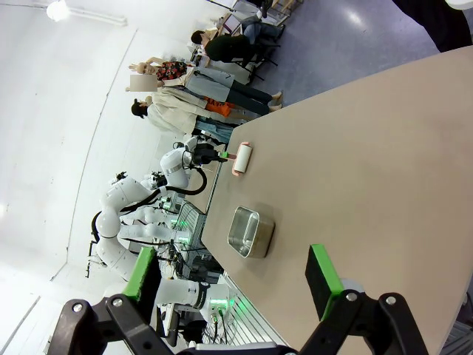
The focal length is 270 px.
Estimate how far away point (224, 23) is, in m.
3.868
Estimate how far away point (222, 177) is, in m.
1.253
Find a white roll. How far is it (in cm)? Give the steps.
Location: (240, 164)
Endpoints: (238, 172), (246, 145)
Span in the image = sqrt((246 - 238)^2 + (172 - 145)^2) = 28 px
True span: about 10.8 cm
Distance = focal length * true span / span in the image = 270 * 10.8 / 28 = 104.1 cm
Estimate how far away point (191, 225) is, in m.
2.278
